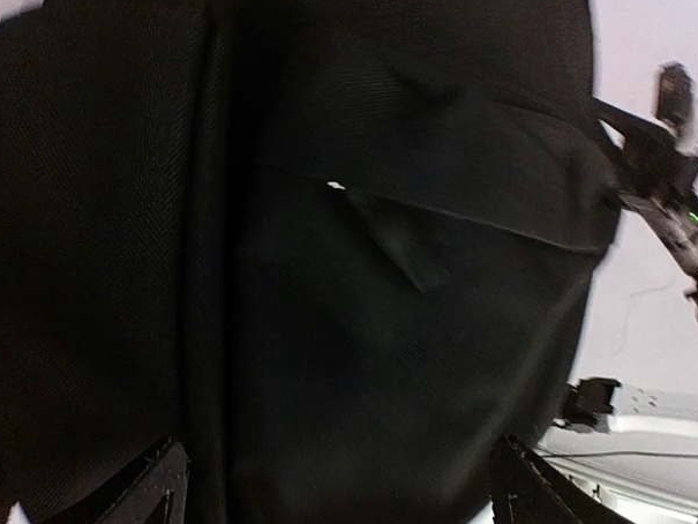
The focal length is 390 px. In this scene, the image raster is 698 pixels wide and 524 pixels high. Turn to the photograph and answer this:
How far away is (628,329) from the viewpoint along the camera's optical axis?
0.621 metres

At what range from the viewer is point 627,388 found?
18.63 inches

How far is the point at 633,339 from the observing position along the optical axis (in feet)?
2.016

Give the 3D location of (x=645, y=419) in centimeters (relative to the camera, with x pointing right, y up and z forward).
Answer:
(42.4, -22.5, 42.0)

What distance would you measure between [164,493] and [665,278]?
2.594 ft

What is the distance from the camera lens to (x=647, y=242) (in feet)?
1.893

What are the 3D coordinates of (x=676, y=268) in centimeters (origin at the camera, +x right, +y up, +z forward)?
(59.5, -1.3, 54.2)

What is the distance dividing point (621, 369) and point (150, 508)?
0.833m

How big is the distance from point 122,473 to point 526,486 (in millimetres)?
89

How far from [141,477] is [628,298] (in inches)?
31.28

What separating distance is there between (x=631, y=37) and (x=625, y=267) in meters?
0.436

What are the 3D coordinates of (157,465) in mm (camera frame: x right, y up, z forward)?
(-44, -47, 75)

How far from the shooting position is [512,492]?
0.080 meters

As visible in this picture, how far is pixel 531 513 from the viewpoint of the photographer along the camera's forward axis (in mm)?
72

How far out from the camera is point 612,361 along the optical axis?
649mm

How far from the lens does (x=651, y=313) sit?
58.5 cm

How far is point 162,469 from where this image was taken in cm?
7.6
